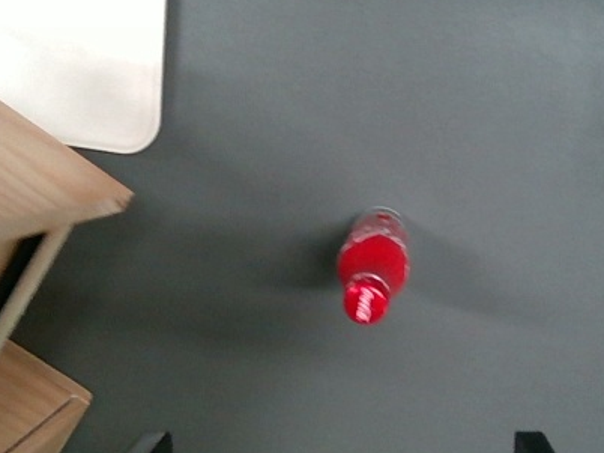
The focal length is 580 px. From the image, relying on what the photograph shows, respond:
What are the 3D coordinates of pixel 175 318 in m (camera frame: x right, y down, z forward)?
(-0.124, 0.091, 0.589)

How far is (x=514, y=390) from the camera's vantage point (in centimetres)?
54.3

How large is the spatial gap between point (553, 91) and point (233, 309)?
358mm

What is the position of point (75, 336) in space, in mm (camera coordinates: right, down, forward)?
(-226, 112, 612)

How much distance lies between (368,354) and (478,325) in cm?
11.0

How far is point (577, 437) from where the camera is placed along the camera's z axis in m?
0.54

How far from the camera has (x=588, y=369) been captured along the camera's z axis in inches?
20.68

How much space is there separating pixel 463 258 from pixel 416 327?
82 mm

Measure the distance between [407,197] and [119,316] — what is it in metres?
0.31

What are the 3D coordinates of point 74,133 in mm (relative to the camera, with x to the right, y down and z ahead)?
(-207, -85, 563)

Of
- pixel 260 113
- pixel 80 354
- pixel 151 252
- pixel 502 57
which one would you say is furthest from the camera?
pixel 80 354

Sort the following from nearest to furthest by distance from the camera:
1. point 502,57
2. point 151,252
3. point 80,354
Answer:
point 502,57 < point 151,252 < point 80,354

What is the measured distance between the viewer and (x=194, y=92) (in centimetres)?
53.6

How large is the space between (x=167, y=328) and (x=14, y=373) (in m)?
0.15

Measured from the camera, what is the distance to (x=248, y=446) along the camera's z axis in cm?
60.7

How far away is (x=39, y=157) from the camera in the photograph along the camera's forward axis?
1.157ft

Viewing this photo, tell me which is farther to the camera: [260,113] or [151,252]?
[151,252]

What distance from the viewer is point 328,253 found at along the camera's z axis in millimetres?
546

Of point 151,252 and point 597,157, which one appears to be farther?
point 151,252

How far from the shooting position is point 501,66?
1.585 feet

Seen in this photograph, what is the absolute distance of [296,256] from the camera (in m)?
0.55

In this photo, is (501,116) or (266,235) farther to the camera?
(266,235)

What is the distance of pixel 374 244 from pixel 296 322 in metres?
0.18
